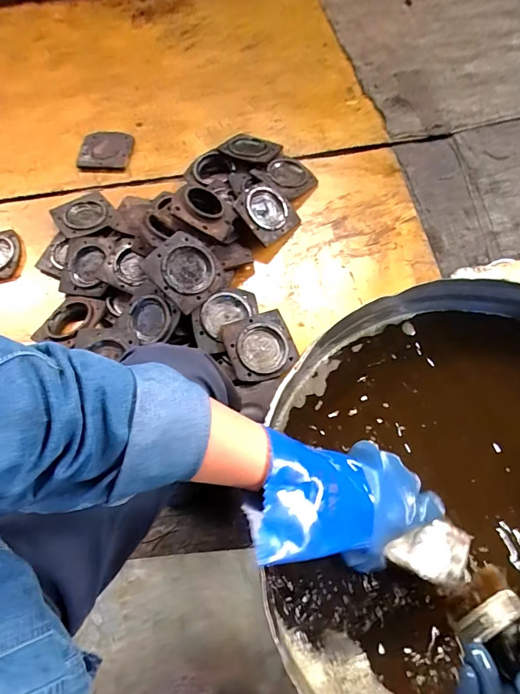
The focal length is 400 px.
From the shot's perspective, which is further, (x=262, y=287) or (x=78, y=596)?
(x=262, y=287)

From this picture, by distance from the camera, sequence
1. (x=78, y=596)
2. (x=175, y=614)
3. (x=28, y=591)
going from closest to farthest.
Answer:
(x=28, y=591)
(x=78, y=596)
(x=175, y=614)

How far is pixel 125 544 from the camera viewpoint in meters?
0.419

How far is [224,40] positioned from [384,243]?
1.423m

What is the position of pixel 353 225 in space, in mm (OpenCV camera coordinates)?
(247, -320, 1052)

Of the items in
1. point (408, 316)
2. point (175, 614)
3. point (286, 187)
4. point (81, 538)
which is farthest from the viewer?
point (286, 187)

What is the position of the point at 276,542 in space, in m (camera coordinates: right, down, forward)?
(0.013, 0.152, 0.310)

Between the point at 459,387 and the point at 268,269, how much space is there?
58.5cm

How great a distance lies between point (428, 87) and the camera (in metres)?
1.293

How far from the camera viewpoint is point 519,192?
1078 mm

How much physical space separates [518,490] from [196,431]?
16.45 inches

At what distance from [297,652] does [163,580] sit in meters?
0.358

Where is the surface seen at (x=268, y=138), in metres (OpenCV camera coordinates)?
(0.024, -0.635, 1.217)

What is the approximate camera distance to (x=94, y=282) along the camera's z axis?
100.3 centimetres

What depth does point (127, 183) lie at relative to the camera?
1.224 metres

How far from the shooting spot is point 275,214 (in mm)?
1035

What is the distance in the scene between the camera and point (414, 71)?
52.97 inches

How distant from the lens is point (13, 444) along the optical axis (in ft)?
0.753

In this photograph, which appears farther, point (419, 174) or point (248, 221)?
point (419, 174)

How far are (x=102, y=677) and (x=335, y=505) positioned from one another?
0.617 meters

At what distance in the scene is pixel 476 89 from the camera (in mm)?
1269

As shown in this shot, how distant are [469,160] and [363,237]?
43.5cm

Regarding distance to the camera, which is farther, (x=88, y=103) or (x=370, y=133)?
(x=88, y=103)
